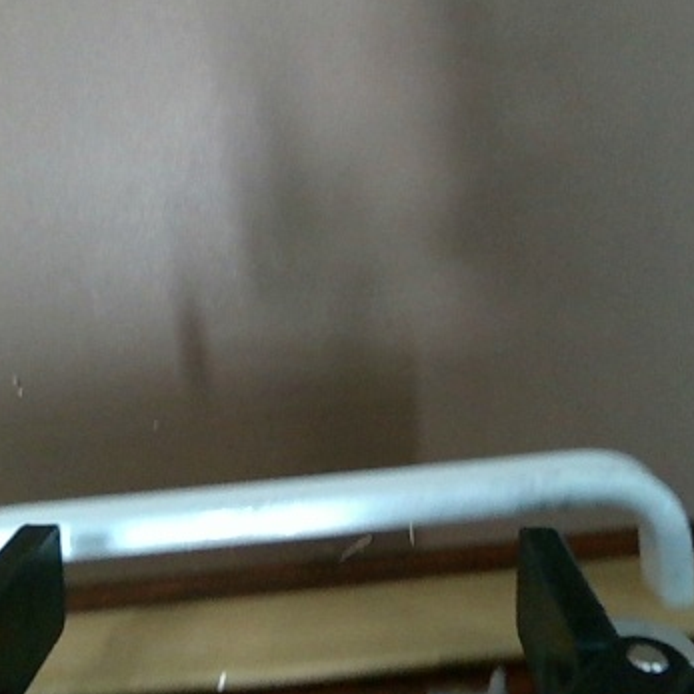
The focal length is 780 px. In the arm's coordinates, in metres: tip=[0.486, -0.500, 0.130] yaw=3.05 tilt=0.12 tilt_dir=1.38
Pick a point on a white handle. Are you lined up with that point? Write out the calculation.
White handle: at (355, 509)
Where the gripper would land: (293, 530)
Offset right in the picture ≈ 0.014 m
Offset up in the picture ≈ 0.004 m
Picture right, in the arm's axes = (cos(yaw), sin(yaw)) = (cos(3.05), sin(3.05)) = (-0.996, 0.091)
Picture up, in the arm's axes = (-sin(yaw), cos(yaw)) = (-0.091, -0.996)
Move = offset right × picture right + offset up × picture up = 0.014 × (-0.996, 0.091) + 0.004 × (-0.091, -0.996) = (-0.014, -0.003) m
Target = tip + move = (0.486, -0.500) + (-0.014, -0.003) = (0.472, -0.503) m
Length of the move = √((-0.014)² + (-0.003)²) = 0.014 m
Lined up (within 0.02 m)? 0.014 < 0.02, so yes
